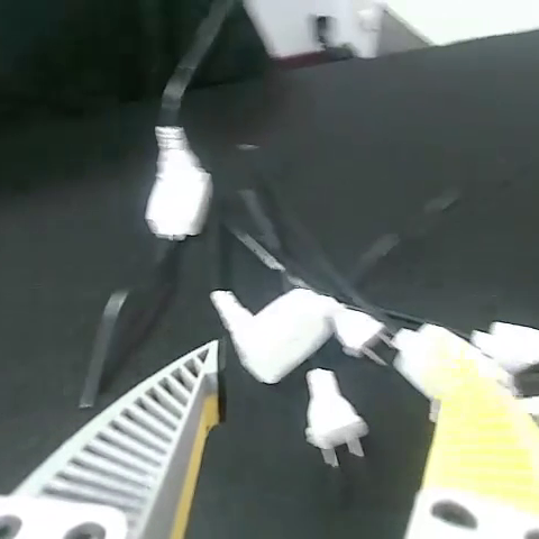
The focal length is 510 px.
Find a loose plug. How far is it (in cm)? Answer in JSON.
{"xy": [330, 414], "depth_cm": 23.8}
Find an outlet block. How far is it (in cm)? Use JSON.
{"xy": [280, 335], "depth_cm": 25.6}
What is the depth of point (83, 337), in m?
0.291
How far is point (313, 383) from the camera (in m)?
0.255
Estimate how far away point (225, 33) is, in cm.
45.1
